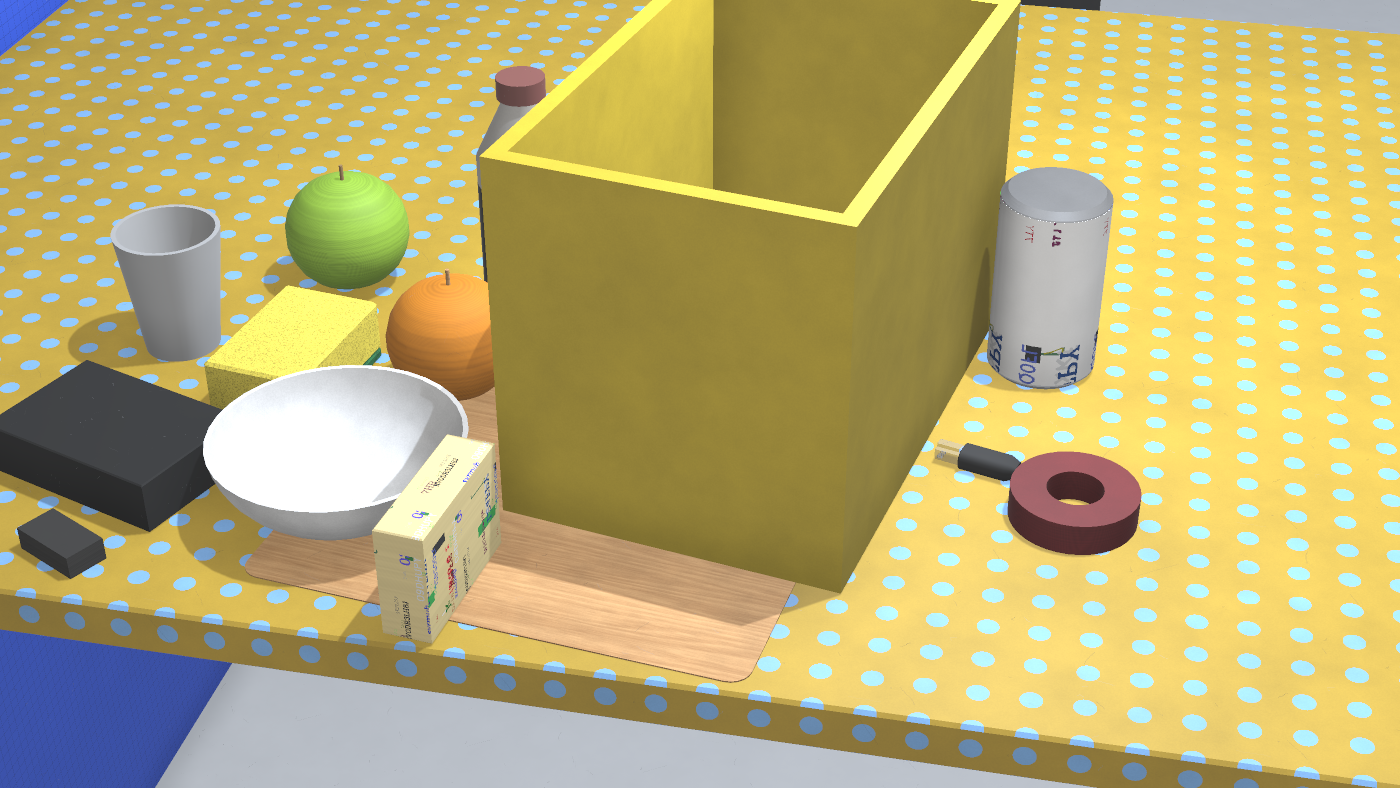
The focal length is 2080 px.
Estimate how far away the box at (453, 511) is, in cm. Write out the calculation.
True size ~ 10.6 cm
Opposite edges: (381, 617), (494, 452)
Size in the image = sqrt((494 - 381)**2 + (617 - 452)**2) = 200 px
Distance = focal length * true size / size in the image = 2080 * 10.6 / 200 = 110.2 cm
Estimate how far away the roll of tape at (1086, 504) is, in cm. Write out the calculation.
True size ~ 7.0 cm
Opposite edges: (1009, 493), (1138, 512)
Size in the image = sqrt((1138 - 1009)**2 + (512 - 493)**2) = 130 px
Distance = focal length * true size / size in the image = 2080 * 7.0 / 130 = 112.0 cm
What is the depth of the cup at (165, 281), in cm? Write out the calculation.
True size ~ 9.7 cm
Opposite edges: (164, 205), (168, 360)
Size in the image = sqrt((168 - 164)**2 + (360 - 205)**2) = 155 px
Distance = focal length * true size / size in the image = 2080 * 9.7 / 155 = 130.2 cm
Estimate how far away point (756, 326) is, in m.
1.035
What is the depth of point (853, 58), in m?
1.265
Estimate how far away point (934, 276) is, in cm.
115.4
